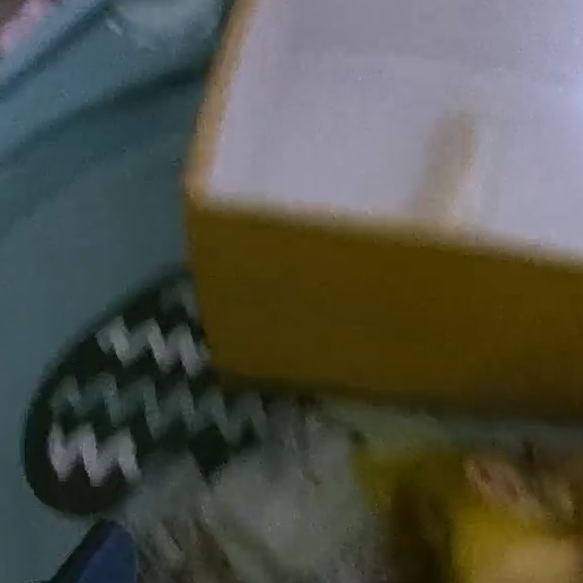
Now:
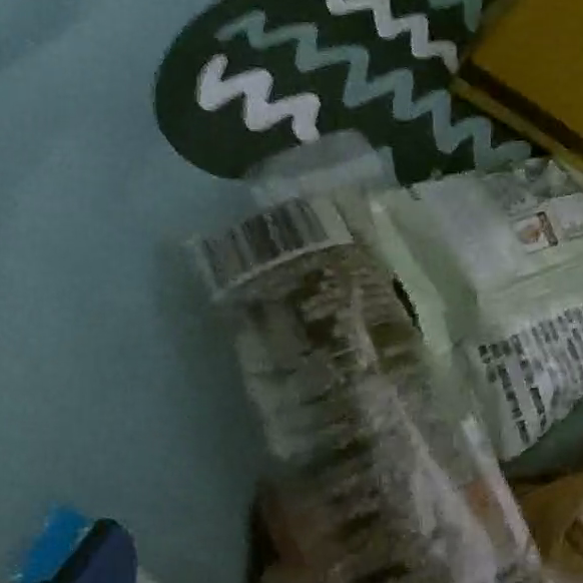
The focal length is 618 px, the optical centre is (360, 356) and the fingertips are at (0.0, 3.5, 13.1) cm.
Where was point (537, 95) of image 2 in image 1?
[262, 369]
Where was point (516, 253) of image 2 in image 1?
[298, 504]
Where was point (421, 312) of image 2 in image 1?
[249, 573]
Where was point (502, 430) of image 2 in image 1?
out of view
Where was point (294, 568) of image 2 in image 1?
out of view
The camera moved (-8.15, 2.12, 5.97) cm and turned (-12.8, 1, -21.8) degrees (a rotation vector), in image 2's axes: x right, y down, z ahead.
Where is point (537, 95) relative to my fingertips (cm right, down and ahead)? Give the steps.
In image 1: (262, 369)
Lens distortion: large, but it mostly cancels out here
Without the rotation = (262, 369) rotated by (12.8, -1, 21.8) degrees = (277, 191)
Parallax in x = 277 - 537 = -260 px
Pixels from centre = 277 - 360 = -83 px
Depth = (focal length × move right - pixels from centre × move ahead) / parallax = (618 × (-8.15) - (-83) × 5.97) / (-260) = (-5036.7 - (-495.51)) / (-260) = -4541.19 / (-260) = 17.5 cm
Right of the camera ≈ 5.5 cm
Down from the camera ≈ -8.1 cm
Offset = (right, down, depth) - fingertips = (5.5, -8.1, 17.5) - (0.0, 3.5, 13.1) = (5.5, -11.6, 4.4) cm
Between the fingers? no
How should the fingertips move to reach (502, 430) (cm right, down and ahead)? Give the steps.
In image 1: out of view, so can't triangulate
Depth by eye ≈ 16.6 cm
Right of the camera = (x - centre x) × depth / focal length = (502 - 360) × 16.6 / 618 = 3.8 cm
Down from the camera = (y - centre y) × depth / focal length = (430 - 356) × 16.6 / 618 = 2.0 cm
Offset = (right, down, depth) - fingertips = (3.8, 2.0, 16.6) - (0.0, 3.5, 13.1) = (3.8, -1.5, 3.5) cm
Between the fingers? no
